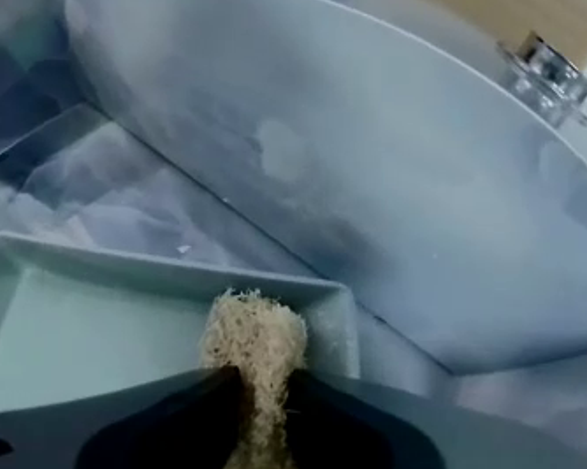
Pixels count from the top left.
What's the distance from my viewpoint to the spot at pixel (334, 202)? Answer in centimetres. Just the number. 11.2
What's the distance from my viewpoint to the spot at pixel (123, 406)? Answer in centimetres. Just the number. 5.3
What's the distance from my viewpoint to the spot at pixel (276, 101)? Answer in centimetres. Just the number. 9.3
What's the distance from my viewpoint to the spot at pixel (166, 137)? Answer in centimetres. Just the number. 16.4
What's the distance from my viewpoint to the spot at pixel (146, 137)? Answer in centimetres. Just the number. 18.4
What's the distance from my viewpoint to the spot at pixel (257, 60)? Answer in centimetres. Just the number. 8.5
